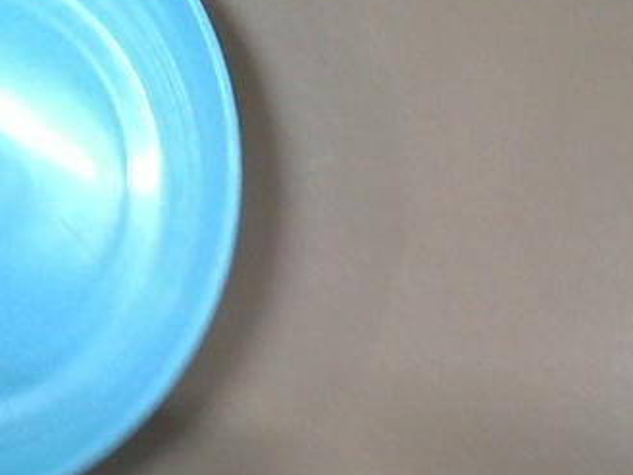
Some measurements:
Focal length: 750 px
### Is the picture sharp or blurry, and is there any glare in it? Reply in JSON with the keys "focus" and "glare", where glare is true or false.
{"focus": "blurry", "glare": true}

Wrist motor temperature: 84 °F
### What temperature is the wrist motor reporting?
84 °F

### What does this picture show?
A shiny, round blue plate or shallow dish, partly out of frame on the left, rests on a plain greyish-brown surface.

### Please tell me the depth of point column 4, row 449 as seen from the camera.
22.5 centimetres.

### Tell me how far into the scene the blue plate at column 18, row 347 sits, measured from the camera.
23.7 centimetres.

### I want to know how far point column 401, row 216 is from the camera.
23.1 centimetres.

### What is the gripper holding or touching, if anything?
Nothing visible; no gripper in view

